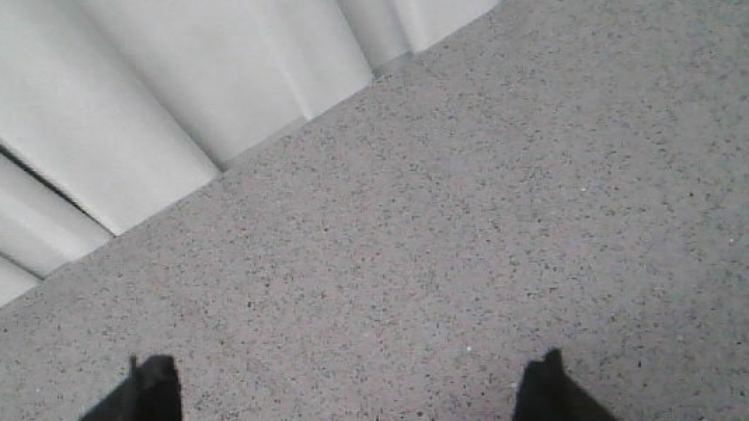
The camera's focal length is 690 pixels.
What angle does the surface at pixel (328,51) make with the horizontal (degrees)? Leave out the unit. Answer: 86
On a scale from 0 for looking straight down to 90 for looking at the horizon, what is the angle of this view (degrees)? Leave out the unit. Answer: 36
